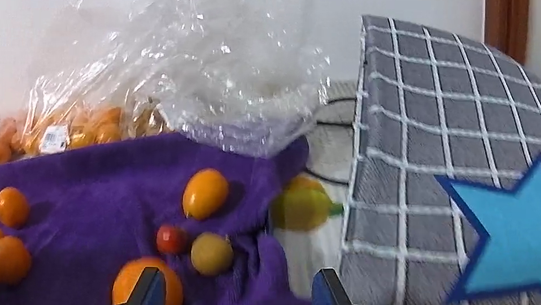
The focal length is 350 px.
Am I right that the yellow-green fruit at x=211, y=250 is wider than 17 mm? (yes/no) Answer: Yes.
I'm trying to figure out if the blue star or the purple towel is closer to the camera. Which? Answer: blue star
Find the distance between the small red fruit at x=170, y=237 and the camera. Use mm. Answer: 235
